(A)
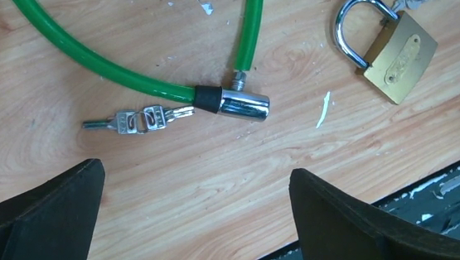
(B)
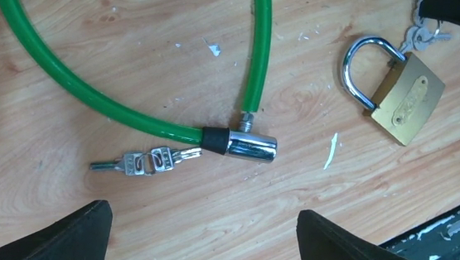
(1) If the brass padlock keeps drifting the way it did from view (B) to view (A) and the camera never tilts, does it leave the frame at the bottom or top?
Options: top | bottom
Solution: top
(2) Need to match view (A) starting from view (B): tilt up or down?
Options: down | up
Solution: down
